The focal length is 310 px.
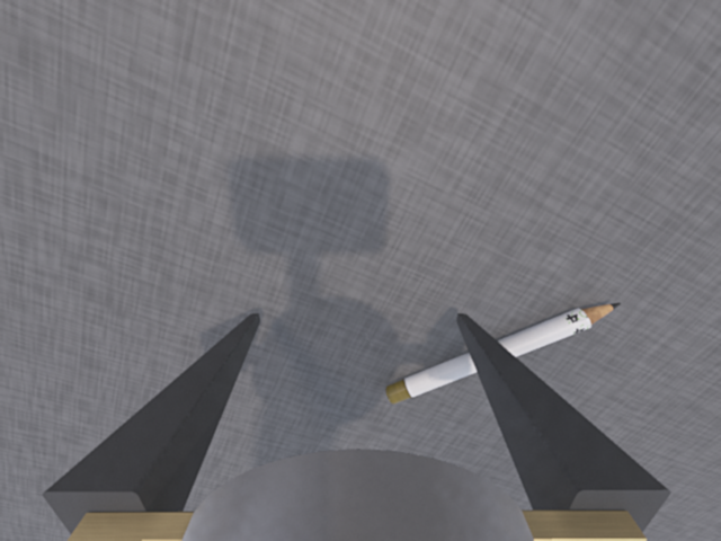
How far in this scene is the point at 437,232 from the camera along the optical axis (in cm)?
13.9

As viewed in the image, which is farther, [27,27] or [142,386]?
[142,386]

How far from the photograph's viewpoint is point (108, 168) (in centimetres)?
12.6

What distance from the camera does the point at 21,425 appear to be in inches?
7.36

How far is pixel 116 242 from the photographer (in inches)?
5.47

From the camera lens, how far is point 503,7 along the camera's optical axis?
4.14 inches

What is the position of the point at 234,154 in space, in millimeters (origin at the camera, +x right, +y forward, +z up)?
(-50, 124, 46)

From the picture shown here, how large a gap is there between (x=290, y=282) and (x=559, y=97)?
13.4 centimetres

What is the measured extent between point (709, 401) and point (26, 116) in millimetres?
370

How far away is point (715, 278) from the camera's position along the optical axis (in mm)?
151

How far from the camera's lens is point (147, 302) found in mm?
152

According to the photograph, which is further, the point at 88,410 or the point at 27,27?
the point at 88,410

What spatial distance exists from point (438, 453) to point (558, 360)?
9.7cm

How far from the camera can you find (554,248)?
14.3 centimetres

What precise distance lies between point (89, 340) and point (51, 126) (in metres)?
0.104

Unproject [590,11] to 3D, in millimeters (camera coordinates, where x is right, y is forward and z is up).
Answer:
(79, 106, 89)

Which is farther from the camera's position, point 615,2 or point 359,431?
point 359,431

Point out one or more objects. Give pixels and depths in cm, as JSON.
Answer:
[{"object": "pen", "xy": [512, 342], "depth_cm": 15.6}]
